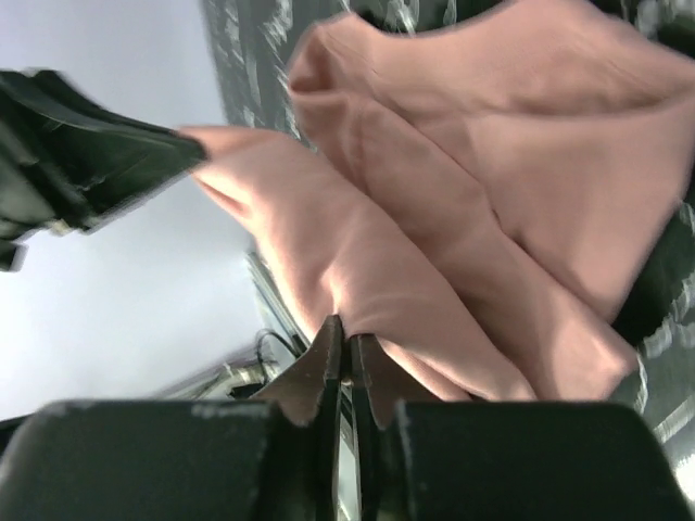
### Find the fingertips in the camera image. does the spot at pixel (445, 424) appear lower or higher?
Lower

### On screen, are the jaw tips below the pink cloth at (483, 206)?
Yes

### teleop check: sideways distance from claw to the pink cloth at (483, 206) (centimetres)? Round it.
6 cm right

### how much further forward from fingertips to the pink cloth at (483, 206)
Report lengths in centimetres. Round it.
About 7 cm

